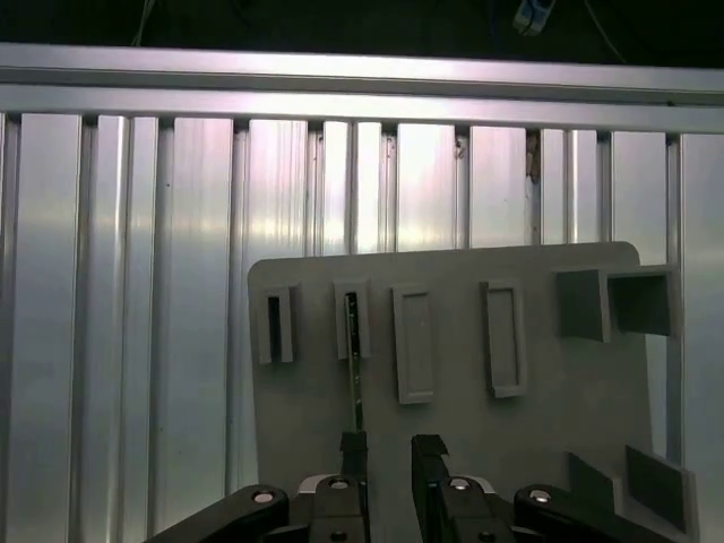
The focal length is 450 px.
Depth comparison of the slotted block located at column 362, row 333 and the point at column 526, row 208: the farther is the point at column 526, row 208.
As for the point at column 619, row 44 and the grey plate located at column 453, row 266, the farther away is the point at column 619, row 44.
In this image, the depth of the point at column 391, row 46 is roughly 1054 millimetres.
The camera's distance to the point at column 281, row 308 comes out to 208 millimetres.
The point at column 105, row 413 has a depth from the camera of 232 millimetres.
The range from the camera to the point at column 612, row 78 is 247 millimetres.
Measured point to point, the slotted block located at column 362, row 333 and the point at column 160, row 526 are 149 millimetres apart.
A string stretched from the point at column 105, row 413 to the grey plate located at column 453, row 266 would measure 196 millimetres.
